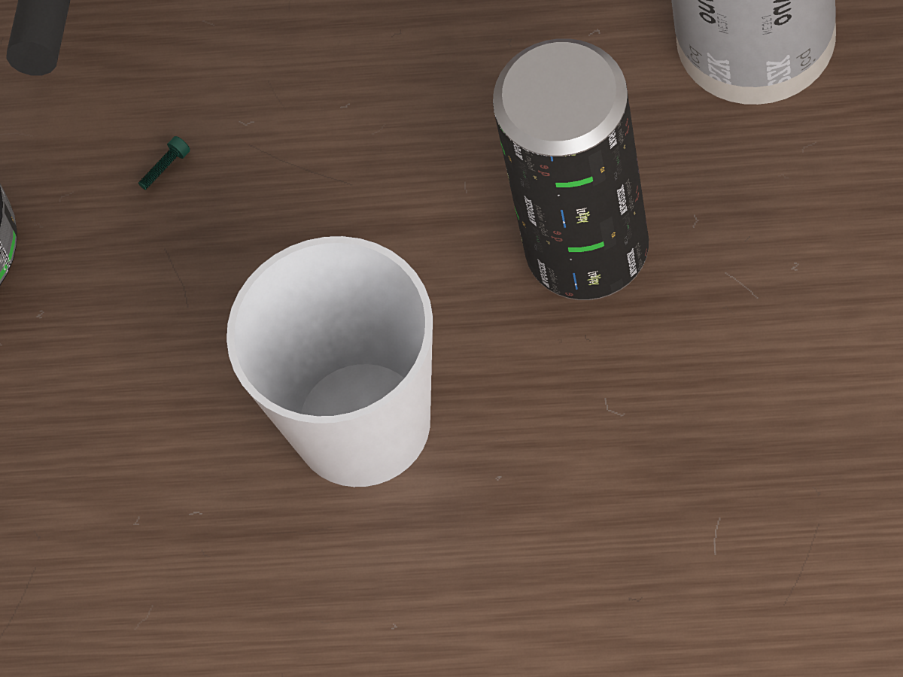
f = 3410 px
the bolt @ (167, 159) camera depth: 1.49 meters
distance from camera to pixel (619, 129): 1.34 meters
the cup @ (339, 356) depth (from camera): 1.43 meters
the can @ (573, 167) distance from lens: 1.34 meters
pixel (364, 316) observed depth: 1.41 meters
measured depth of pixel (599, 77): 1.34 meters
depth at pixel (40, 4): 1.46 meters
camera-to-pixel (329, 390) distance: 1.44 meters
